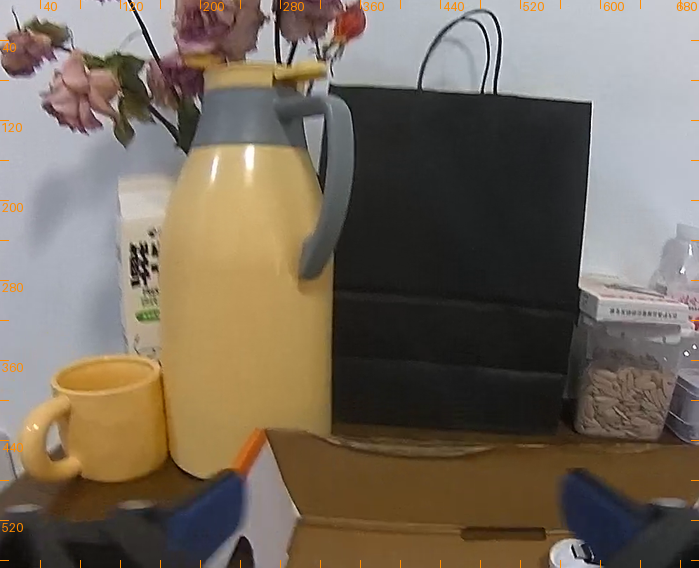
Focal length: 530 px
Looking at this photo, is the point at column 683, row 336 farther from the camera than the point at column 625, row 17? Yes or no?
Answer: No.
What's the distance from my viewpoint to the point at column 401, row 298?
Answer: Approx. 492 millimeters.
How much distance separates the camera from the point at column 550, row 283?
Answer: Approx. 463 millimeters.
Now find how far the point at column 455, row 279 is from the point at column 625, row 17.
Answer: Approx. 398 millimeters.
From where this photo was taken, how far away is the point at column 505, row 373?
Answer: Approx. 480 millimeters.
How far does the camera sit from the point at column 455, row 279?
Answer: Approx. 482 millimeters.
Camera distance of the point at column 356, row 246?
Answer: Approx. 495 millimeters.
